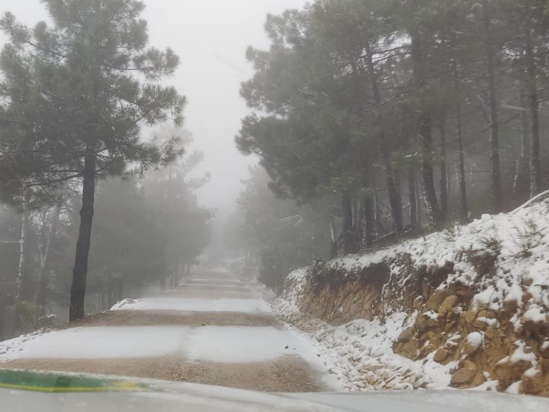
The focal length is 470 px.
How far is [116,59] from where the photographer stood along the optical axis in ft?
49.9

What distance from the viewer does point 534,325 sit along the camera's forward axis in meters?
4.81

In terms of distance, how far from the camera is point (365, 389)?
6513 mm

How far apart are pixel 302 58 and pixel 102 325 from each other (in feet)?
38.6

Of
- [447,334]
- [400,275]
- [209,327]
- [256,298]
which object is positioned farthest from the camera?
[256,298]

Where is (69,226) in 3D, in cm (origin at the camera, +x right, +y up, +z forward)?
(-1232, -122, 2842)

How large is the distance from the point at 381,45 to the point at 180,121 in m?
6.83

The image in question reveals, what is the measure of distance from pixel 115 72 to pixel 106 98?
155 centimetres

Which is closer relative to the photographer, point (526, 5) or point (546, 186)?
point (526, 5)

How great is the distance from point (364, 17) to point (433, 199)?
17.6ft

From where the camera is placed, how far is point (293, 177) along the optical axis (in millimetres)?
15542

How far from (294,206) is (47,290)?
1506 centimetres

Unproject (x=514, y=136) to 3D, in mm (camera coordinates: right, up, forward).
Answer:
(9629, 2780, 18297)

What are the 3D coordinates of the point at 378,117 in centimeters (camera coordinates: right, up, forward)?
(291, 247, 1289)

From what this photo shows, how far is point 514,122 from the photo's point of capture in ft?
59.0

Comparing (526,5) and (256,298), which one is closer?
(526,5)

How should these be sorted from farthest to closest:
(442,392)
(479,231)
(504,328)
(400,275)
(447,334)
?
(400,275), (479,231), (447,334), (504,328), (442,392)

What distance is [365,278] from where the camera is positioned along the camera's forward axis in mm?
11822

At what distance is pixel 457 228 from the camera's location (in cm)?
885

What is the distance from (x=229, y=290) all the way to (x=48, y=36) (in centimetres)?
2016

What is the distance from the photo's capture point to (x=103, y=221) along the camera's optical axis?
27.5 meters

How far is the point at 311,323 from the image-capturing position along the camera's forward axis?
44.4 ft

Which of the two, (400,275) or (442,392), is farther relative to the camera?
(400,275)
